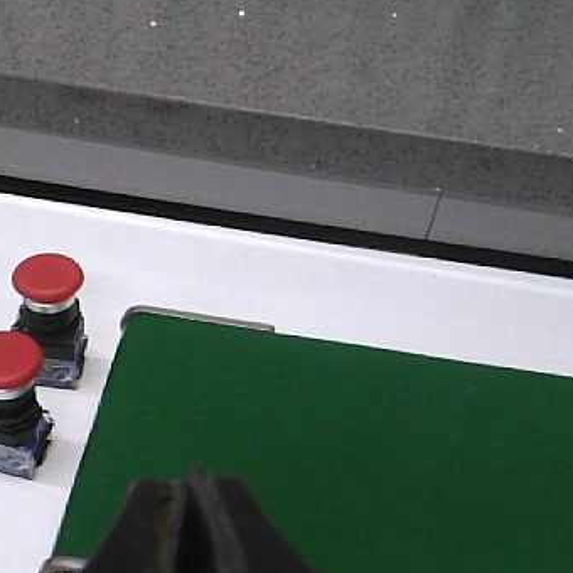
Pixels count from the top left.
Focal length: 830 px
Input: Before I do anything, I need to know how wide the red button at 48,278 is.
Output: about 0.037 meters
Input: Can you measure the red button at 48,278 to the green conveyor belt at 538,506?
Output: about 0.263 meters
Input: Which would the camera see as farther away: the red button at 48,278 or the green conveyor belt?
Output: the red button
